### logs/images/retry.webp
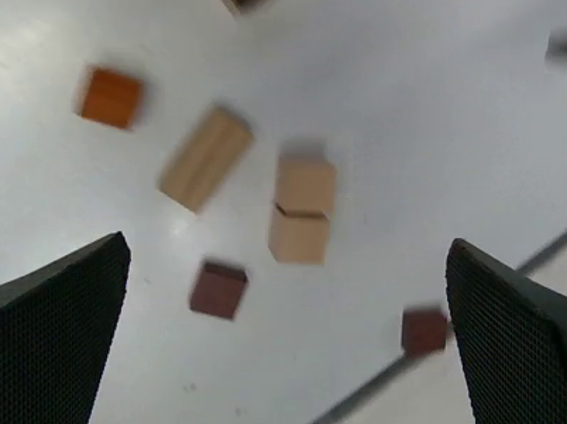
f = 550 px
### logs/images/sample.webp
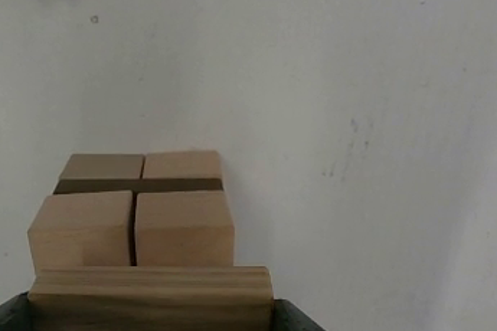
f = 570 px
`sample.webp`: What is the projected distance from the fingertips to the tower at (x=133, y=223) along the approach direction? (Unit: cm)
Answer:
3.7 cm
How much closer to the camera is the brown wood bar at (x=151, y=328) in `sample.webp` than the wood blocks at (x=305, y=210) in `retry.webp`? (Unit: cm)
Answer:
20.8 cm
